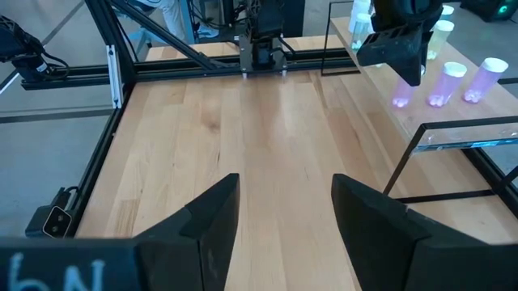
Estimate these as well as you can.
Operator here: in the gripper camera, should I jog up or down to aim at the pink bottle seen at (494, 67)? up
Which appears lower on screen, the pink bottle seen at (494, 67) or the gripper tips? the gripper tips
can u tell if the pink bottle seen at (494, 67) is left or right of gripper right
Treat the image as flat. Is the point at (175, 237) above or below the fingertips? below
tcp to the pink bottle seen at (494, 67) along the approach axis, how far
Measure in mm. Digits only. 265
